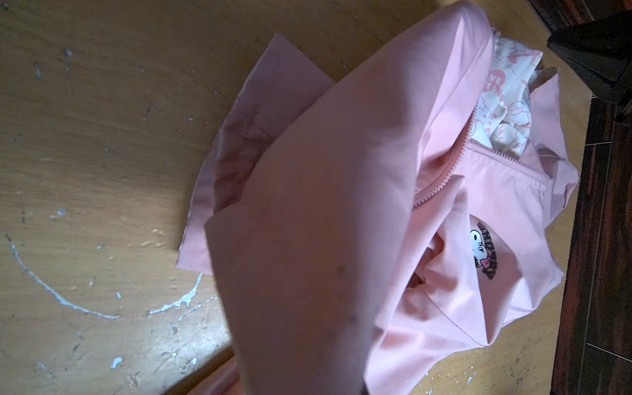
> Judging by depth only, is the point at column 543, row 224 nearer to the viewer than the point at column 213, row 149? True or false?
False.
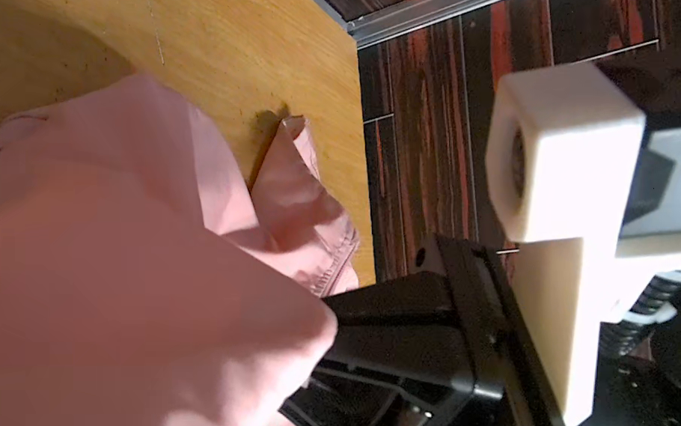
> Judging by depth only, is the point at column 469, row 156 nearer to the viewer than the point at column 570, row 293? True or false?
False.
